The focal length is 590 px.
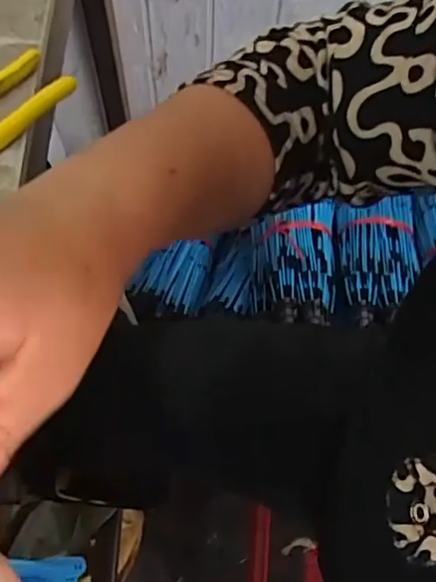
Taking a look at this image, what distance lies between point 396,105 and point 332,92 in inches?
1.38

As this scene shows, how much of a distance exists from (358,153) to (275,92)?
0.053 m

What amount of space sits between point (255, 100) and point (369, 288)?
1.794 feet

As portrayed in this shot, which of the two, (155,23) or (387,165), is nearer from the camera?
(387,165)

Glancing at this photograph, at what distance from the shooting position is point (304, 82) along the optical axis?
1.001 ft

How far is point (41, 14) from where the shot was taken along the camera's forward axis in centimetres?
43.8

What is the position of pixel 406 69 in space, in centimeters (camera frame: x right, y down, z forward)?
(8.3, -9.7, 27.1)

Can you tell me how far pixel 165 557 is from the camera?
38.09 inches

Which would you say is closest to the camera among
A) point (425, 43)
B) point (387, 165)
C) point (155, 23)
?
point (425, 43)

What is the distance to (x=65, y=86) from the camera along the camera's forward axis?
39.0 cm

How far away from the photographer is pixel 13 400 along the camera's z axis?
17.2 cm

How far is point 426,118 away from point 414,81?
1.7 cm

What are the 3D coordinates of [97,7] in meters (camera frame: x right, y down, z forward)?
(-0.140, -0.324, 0.708)

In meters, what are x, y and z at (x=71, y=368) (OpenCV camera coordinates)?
(-0.046, 0.025, 0.186)

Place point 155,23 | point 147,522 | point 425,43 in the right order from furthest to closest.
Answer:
1. point 147,522
2. point 155,23
3. point 425,43

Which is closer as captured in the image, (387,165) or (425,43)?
(425,43)

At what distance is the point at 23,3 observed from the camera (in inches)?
17.35

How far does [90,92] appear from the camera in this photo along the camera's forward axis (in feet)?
2.765

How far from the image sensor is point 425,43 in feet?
0.866

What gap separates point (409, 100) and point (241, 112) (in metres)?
0.075

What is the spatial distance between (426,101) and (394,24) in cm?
4.3

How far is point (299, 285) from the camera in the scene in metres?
0.786
